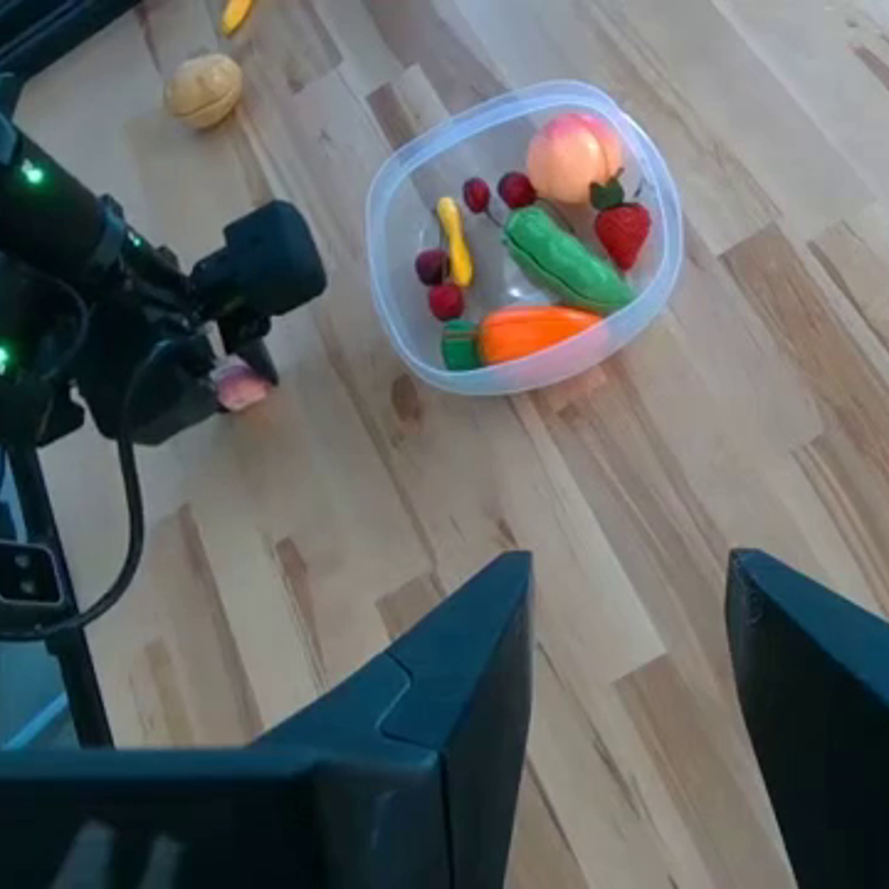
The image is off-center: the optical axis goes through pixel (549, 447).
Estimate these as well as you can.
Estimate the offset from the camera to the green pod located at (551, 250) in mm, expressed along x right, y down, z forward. (-6, -110, 443)
